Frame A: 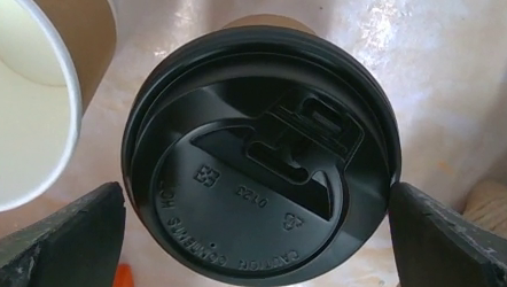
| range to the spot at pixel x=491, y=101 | 24.3 cm |
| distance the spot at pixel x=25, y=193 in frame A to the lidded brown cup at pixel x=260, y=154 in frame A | 8.3 cm |
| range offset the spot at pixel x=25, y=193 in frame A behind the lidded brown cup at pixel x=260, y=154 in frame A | 3.1 cm |
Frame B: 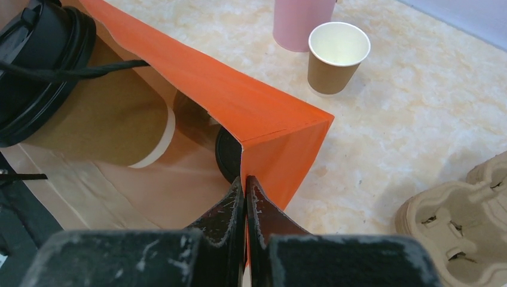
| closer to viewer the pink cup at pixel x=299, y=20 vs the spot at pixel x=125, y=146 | the spot at pixel x=125, y=146 |
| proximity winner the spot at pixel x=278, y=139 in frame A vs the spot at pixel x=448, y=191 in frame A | the spot at pixel x=278, y=139 in frame A |
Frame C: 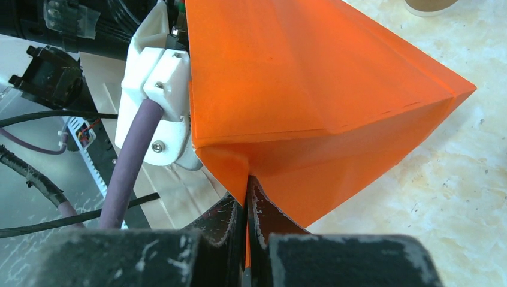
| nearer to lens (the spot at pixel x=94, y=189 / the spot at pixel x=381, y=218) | the spot at pixel x=381, y=218 |
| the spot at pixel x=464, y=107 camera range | 29.5 cm |
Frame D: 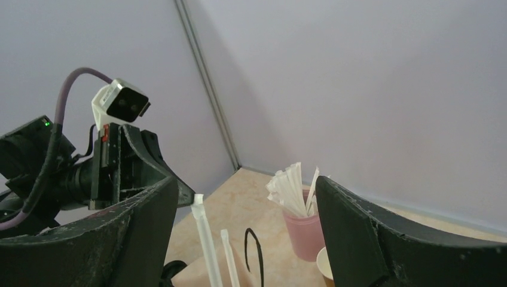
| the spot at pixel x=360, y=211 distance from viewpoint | 9.3 cm |
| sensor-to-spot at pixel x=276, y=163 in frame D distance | 103.3 cm |
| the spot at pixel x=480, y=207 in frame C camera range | 26.3 cm |
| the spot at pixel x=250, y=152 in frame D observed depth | 110.1 cm |
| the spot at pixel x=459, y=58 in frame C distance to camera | 31.2 cm |
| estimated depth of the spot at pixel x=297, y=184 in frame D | 65.7 cm |
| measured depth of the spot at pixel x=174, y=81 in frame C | 8.7 cm |
